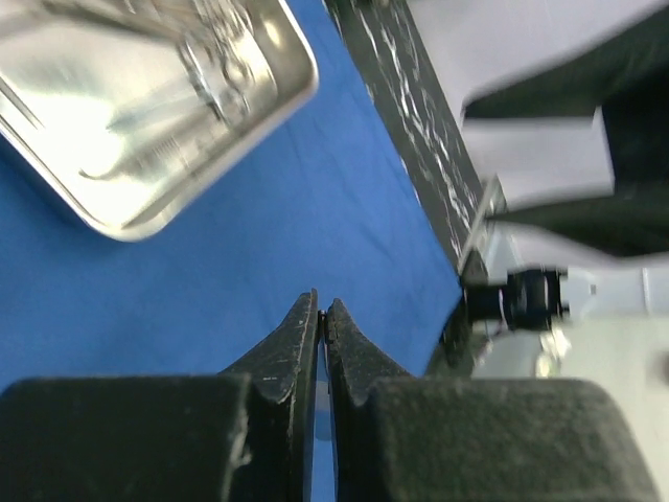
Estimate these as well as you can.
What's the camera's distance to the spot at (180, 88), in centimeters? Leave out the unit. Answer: 29.6
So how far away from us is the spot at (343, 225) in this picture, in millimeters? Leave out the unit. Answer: 419
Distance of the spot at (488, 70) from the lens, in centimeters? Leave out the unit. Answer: 66.6
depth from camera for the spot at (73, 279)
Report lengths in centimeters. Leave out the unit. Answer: 23.0
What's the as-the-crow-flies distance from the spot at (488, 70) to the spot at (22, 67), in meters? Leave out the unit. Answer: 0.649
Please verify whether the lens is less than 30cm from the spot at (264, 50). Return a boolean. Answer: false
